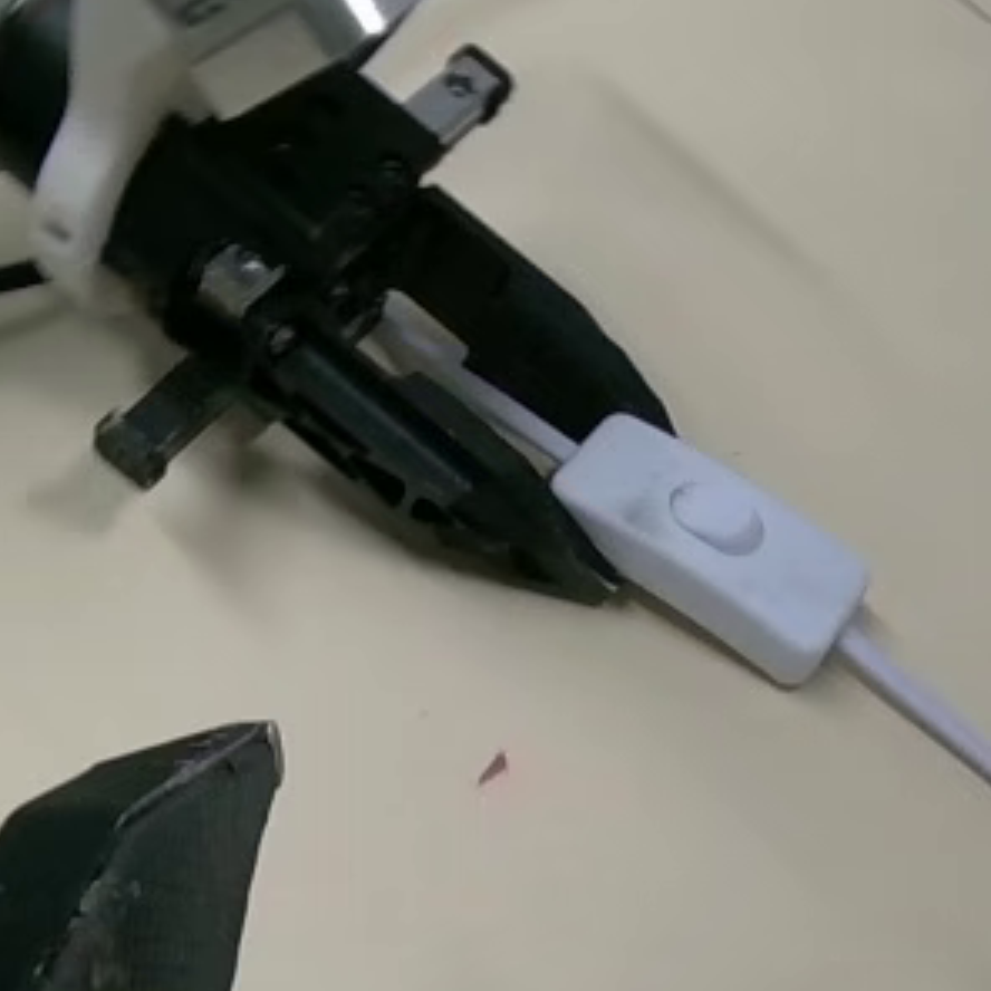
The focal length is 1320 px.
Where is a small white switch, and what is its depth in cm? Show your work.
Location: (718, 513)
Opposite edges: (676, 493), (760, 535)
Span in pixels = √((760 − 676)² + (535 − 493)²) = 94 px
True span ≈ 1.7 cm
Depth = focal length × true span / span in pixels = 1320 × 1.7 / 94 = 23.9 cm
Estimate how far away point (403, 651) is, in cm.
24.1
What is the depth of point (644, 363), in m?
0.284
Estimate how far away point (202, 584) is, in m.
0.246
